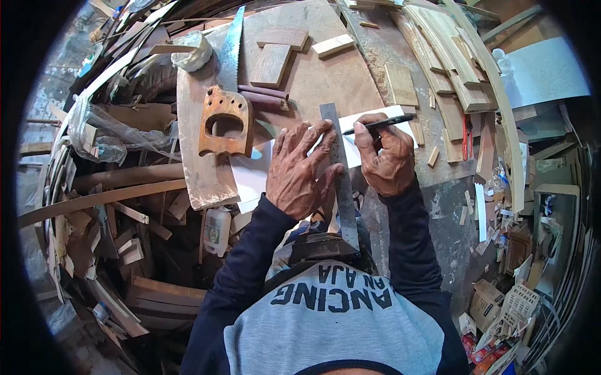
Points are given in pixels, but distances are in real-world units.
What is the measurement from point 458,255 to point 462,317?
0.737 m

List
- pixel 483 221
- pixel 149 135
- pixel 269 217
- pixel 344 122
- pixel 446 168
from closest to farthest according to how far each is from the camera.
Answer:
pixel 269 217 < pixel 344 122 < pixel 446 168 < pixel 149 135 < pixel 483 221

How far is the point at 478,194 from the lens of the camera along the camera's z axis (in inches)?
45.96

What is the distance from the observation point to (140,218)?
1.835ft

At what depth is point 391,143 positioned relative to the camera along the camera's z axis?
201mm

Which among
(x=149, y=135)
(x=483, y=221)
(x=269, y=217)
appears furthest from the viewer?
(x=483, y=221)

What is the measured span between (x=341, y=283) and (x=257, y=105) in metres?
0.339

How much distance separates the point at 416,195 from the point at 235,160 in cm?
28.1

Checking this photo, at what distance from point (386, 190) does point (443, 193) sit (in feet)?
4.532

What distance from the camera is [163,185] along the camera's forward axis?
0.933 metres

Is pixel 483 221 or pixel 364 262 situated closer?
pixel 364 262

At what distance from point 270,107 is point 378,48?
1.091ft

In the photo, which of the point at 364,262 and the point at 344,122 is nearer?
the point at 344,122

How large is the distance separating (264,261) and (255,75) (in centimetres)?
31.3

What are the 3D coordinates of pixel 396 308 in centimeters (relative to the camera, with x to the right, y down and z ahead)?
(11.8, 15.9, 21.3)

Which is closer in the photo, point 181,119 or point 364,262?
point 181,119

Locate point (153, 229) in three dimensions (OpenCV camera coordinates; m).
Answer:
(-1.060, 0.240, 0.958)

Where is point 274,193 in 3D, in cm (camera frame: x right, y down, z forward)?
(-4.9, -0.1, 25.4)

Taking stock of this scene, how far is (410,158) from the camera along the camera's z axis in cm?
20.9

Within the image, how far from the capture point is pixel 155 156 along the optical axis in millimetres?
970

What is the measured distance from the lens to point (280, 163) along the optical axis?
0.260 meters

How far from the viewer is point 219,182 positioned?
1.032 feet

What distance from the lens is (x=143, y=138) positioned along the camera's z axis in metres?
0.688
